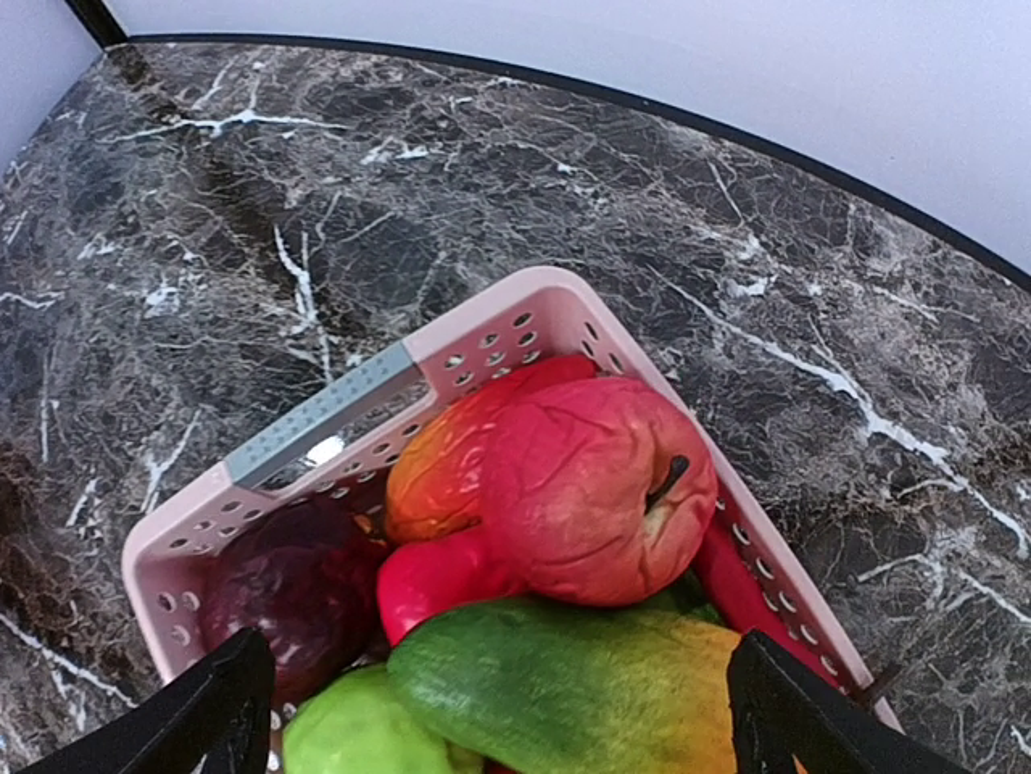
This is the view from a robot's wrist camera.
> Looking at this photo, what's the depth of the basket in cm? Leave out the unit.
20.0
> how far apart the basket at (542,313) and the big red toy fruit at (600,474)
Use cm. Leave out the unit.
8.8
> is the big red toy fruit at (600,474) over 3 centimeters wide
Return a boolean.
True
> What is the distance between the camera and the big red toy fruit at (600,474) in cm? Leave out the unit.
12.6
